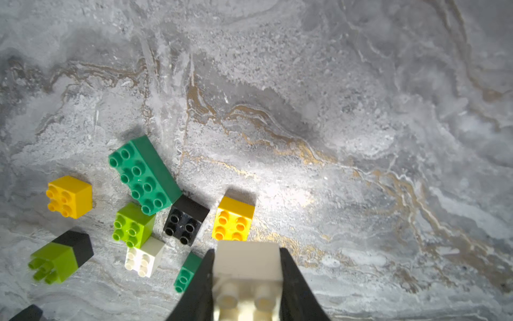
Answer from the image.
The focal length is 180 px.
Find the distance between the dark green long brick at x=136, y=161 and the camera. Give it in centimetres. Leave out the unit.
16.1
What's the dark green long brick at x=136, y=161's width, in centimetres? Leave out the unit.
3.7
